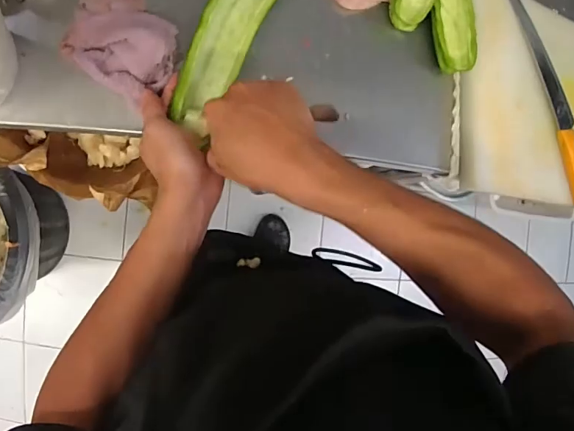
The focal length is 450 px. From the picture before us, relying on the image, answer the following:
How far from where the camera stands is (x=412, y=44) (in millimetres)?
534

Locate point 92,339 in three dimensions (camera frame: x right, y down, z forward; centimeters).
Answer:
(-16.0, 10.6, 34.4)

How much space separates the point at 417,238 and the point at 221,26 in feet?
1.008

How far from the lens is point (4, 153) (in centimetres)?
58.0

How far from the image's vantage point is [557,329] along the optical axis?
0.270 metres

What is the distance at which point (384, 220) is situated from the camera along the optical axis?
1.053 feet

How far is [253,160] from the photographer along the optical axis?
33.9cm

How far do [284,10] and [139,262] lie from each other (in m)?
0.337

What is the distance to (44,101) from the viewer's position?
42.8 centimetres

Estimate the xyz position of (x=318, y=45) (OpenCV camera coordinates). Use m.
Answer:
(0.043, -0.200, 0.511)

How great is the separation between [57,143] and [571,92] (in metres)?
0.812

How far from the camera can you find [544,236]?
66.94 inches

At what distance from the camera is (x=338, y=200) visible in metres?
0.328

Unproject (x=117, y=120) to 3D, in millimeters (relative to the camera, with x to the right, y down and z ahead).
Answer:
(-179, -102, 452)

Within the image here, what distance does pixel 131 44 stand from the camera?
0.421m
